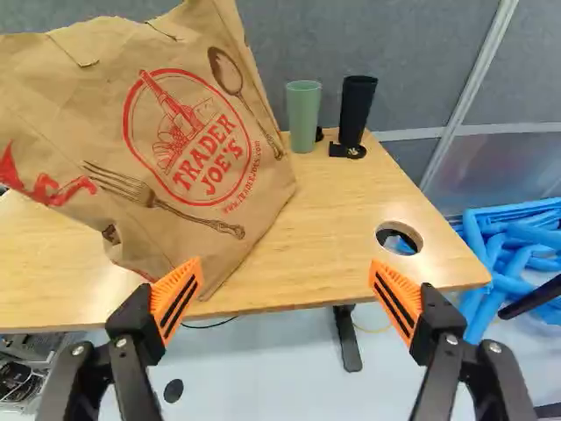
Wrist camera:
The black cup at pixel (359, 88) appears at a camera distance of 55.7 centimetres.
In the real world, the longest dimension of the green cup at pixel (302, 92) is about 20.7 centimetres.
Straight-line distance, the brown paper bag at pixel (138, 132) to the black cup at pixel (359, 88): 54.3 centimetres.
From the image, the width of the green cup at pixel (302, 92) is estimated at 7.8 centimetres.
Out of the green cup at pixel (302, 92) and the brown paper bag, closest to the camera is the brown paper bag.
